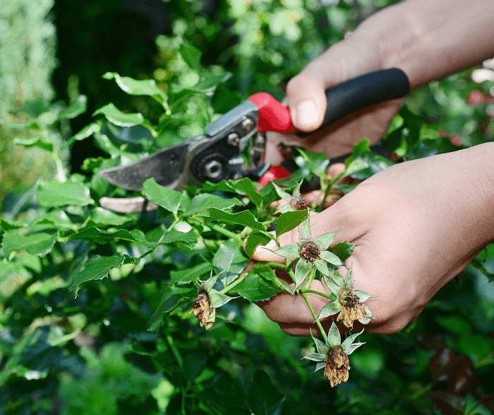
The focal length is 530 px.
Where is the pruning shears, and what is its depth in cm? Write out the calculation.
Position in the image: (241, 140)
Edges: (99, 201), (406, 76)
Apparent span = √((406 - 99)² + (201 - 76)²) = 331 px
Actual span ≈ 21.9 cm
Depth = focal length × actual span / apparent span = 530 × 21.9 / 331 = 35.1 cm
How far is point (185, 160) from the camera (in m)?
0.344
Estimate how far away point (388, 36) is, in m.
0.450
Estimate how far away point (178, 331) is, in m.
0.341
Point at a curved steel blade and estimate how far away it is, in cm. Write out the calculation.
Position in the image: (152, 168)
Edges: (106, 181), (186, 160)
Apparent span = √((186 - 106)² + (181 - 160)²) = 83 px
Actual span ≈ 5.2 cm
Depth = focal length × actual span / apparent span = 530 × 5.2 / 83 = 33.2 cm
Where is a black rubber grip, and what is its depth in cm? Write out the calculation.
Position in the image: (363, 93)
Edges: (297, 134), (406, 75)
Apparent span = √((406 - 297)² + (134 - 75)²) = 124 px
Actual span ≈ 8.8 cm
Depth = focal length × actual span / apparent span = 530 × 8.8 / 124 = 37.6 cm
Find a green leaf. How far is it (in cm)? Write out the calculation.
Position in the image: (104, 235)
Edges: (70, 235), (141, 240)
Apparent span = √((141 - 70)² + (240 - 235)²) = 71 px
Actual span ≈ 3.4 cm
Depth = focal length × actual span / apparent span = 530 × 3.4 / 71 = 25.4 cm
